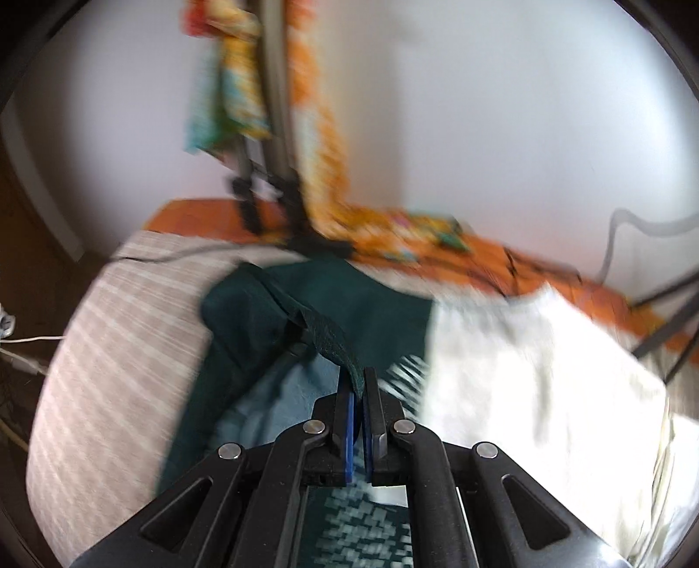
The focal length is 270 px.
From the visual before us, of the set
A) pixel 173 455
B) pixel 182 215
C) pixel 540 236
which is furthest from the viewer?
pixel 182 215

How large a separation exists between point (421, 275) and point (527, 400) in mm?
140

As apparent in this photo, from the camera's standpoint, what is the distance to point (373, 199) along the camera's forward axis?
0.275 metres

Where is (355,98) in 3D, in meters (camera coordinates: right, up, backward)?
(0.003, 0.178, -0.186)

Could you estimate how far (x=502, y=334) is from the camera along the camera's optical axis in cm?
19.4

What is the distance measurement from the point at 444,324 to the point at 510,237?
0.138m

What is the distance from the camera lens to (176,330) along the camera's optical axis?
0.213 metres

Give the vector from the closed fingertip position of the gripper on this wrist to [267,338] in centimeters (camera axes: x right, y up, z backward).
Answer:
(-5.7, 1.3, -4.2)

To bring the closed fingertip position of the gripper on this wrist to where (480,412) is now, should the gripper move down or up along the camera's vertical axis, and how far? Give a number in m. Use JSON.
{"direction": "down", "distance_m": 0.041}

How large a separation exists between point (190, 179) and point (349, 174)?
257 mm

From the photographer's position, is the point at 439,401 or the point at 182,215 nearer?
the point at 439,401

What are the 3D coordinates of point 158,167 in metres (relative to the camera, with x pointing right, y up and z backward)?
(-0.313, 0.219, -0.310)

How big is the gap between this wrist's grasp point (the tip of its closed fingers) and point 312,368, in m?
0.041

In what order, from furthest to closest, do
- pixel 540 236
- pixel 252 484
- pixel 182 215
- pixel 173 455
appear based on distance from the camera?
pixel 182 215, pixel 540 236, pixel 173 455, pixel 252 484

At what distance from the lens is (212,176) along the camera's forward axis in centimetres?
30.7

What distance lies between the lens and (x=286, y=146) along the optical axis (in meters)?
0.186

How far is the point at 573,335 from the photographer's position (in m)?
0.184

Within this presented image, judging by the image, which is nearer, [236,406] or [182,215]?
[236,406]

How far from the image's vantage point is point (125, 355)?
0.197m

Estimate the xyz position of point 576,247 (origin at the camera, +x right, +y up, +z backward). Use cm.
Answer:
(24.6, 6.0, -21.3)

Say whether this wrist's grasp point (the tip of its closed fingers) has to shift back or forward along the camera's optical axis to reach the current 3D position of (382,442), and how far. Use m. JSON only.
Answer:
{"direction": "back", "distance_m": 0.059}

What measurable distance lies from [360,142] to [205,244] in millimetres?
206

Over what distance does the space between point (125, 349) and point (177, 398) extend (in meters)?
0.099

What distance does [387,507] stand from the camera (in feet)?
0.422

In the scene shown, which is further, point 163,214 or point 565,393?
point 163,214

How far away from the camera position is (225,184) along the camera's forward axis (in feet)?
1.027

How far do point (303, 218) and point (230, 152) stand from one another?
0.314 ft
